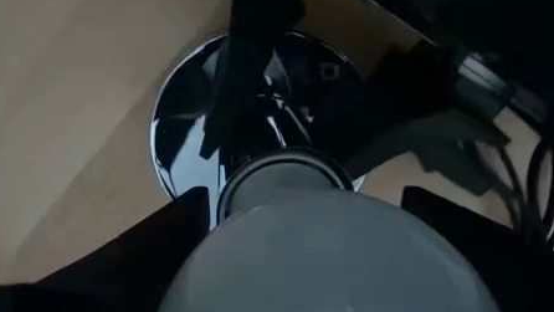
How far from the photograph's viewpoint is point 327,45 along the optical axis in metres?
0.191

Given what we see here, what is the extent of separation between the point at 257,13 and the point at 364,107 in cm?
6.0

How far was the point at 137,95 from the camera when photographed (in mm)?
196

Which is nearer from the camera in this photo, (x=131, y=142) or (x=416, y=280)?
(x=416, y=280)

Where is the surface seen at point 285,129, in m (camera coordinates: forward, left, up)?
(0.187, -0.004, 0.012)

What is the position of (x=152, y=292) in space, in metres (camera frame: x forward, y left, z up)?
(0.070, 0.022, -0.023)

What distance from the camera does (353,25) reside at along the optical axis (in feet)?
0.644

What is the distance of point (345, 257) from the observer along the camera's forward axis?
0.061 m

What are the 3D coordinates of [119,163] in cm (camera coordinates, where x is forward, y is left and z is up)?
(20.6, 8.2, -0.4)

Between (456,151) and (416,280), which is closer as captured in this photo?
(416,280)

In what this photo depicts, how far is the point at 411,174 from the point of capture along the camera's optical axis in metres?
0.227

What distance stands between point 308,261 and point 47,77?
0.592 feet

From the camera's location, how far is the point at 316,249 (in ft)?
0.203

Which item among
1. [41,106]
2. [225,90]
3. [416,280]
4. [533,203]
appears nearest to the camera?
[416,280]

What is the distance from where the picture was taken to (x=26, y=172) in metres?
0.202

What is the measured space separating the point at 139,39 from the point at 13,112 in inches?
2.88

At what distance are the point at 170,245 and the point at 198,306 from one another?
0.062 ft

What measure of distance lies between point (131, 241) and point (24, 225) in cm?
17.7

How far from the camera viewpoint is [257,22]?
13.9 centimetres

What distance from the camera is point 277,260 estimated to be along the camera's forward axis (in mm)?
62

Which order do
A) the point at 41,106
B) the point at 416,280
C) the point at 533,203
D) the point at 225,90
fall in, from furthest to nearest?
the point at 533,203 > the point at 41,106 > the point at 225,90 > the point at 416,280

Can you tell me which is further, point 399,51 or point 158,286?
point 399,51

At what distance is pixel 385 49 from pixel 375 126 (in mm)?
60
